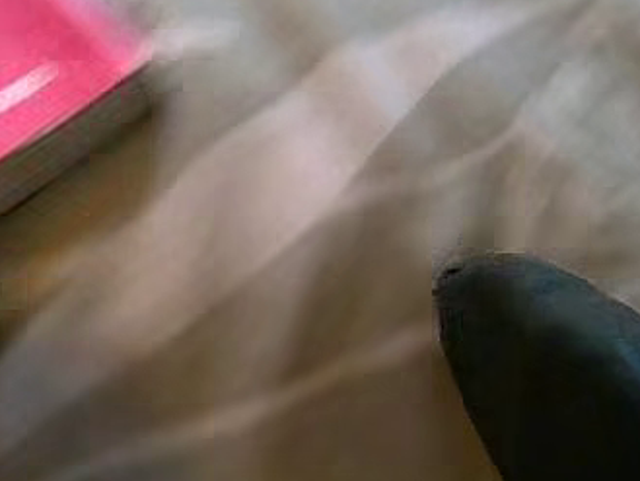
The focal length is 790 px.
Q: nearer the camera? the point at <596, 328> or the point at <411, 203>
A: The point at <596, 328>
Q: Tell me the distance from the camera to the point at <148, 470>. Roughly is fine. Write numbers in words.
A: Ninety-seven millimetres
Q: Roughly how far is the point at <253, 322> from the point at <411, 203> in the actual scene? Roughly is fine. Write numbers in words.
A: Twenty-six millimetres
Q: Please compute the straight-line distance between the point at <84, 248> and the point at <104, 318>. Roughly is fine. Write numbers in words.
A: Ten millimetres
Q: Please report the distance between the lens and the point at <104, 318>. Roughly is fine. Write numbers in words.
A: Ninety-eight millimetres
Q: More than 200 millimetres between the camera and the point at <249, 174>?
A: Nope
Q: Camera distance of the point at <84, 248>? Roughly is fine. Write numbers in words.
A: One hundred two millimetres
